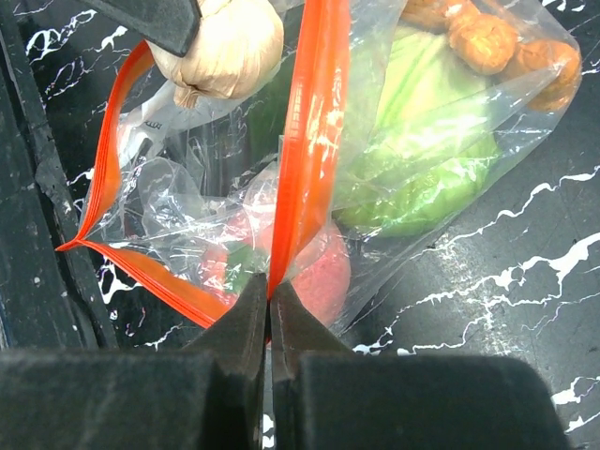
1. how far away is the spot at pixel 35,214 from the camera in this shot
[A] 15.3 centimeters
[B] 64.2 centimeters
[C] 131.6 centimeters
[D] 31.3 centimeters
[D] 31.3 centimeters
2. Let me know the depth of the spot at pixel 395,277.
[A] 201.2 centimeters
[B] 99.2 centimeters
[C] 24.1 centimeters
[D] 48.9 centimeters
[C] 24.1 centimeters
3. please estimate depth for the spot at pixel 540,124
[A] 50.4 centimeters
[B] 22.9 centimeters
[B] 22.9 centimeters
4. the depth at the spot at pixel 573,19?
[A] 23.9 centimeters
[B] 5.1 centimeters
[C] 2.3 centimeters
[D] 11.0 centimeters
[A] 23.9 centimeters
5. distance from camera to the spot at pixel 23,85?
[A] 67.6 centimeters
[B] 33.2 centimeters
[B] 33.2 centimeters
